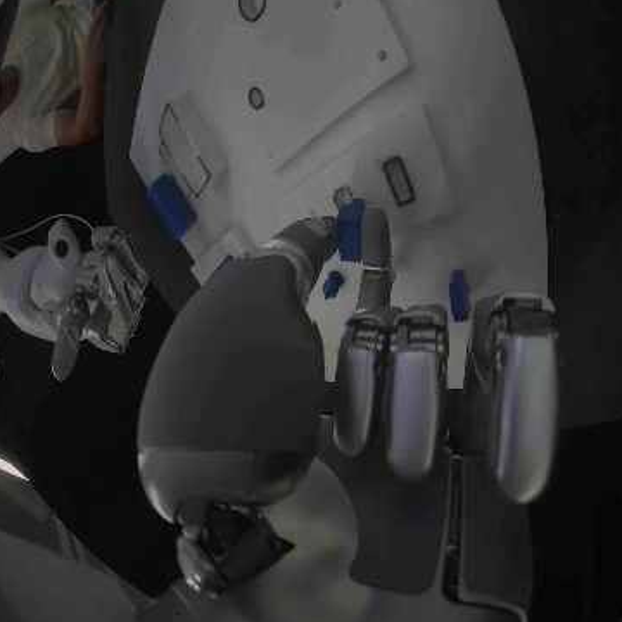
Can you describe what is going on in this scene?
A robot hand with metallic fingers is working over a pale table and pinching a small blue piece. White boards with dark-outlined shapes and other blue pieces lie on the table. Another robot hand and part of a person can be seen off to the left.
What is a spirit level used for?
It is used to check whether a surface is perfectly horizontal or vertical.
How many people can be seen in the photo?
Only one person can be seen, and just in part.
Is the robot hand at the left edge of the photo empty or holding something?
It looks empty.
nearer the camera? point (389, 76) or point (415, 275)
point (389, 76)
